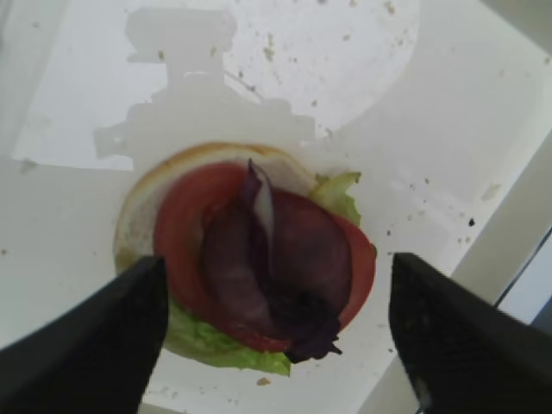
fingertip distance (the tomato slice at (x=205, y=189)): 5.0 cm
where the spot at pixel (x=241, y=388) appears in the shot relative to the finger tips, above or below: below
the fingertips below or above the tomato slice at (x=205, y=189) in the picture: below
